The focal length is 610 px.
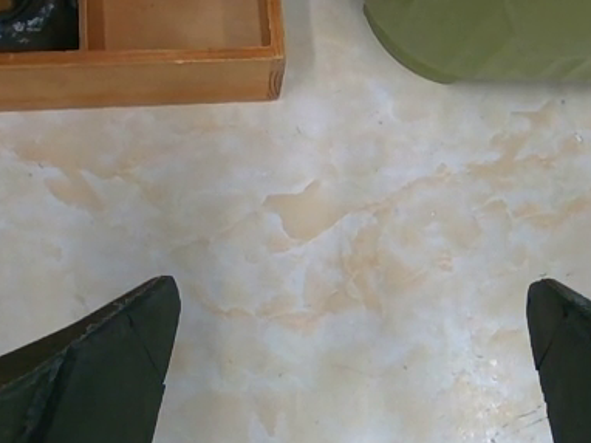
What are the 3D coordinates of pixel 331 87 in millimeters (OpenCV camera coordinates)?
(20, -73, 329)

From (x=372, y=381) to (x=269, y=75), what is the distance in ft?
0.519

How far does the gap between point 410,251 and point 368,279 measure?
0.027m

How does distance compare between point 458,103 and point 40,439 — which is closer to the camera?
point 40,439

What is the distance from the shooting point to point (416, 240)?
0.315 m

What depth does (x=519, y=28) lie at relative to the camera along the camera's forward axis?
0.247 meters

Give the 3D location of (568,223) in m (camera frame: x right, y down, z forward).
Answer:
(0.152, 0.001, 0.325)

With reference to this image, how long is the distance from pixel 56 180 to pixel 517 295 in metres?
0.242

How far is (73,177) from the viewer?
0.307m

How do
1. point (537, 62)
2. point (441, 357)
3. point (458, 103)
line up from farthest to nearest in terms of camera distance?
1. point (458, 103)
2. point (441, 357)
3. point (537, 62)

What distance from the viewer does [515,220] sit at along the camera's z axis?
322mm

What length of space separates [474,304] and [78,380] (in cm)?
24.7

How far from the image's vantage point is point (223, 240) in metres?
0.306

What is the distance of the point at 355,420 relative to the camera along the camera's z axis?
29.3 cm

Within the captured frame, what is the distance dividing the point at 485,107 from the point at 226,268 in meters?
0.169

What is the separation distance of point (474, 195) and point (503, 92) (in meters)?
0.066

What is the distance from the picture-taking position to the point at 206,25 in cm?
32.4

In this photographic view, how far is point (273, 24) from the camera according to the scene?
11.08 inches

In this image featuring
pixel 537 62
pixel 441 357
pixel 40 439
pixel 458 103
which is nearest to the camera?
pixel 40 439

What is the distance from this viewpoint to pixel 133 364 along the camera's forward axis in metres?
0.124

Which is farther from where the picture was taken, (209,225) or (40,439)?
(209,225)

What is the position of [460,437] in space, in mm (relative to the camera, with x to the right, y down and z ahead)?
(82, 108, 296)

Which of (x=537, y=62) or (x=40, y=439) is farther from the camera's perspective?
(x=537, y=62)
